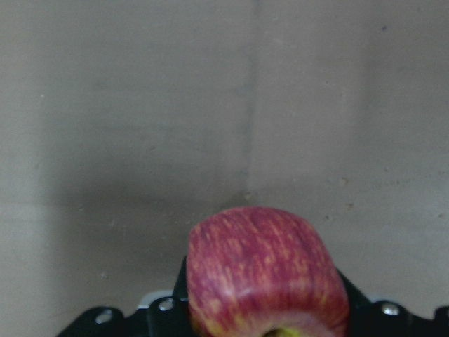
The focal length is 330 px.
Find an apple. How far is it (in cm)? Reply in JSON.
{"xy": [264, 279], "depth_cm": 10.2}
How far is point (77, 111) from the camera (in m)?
0.16
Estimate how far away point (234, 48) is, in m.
0.15
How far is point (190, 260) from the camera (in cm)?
11.8
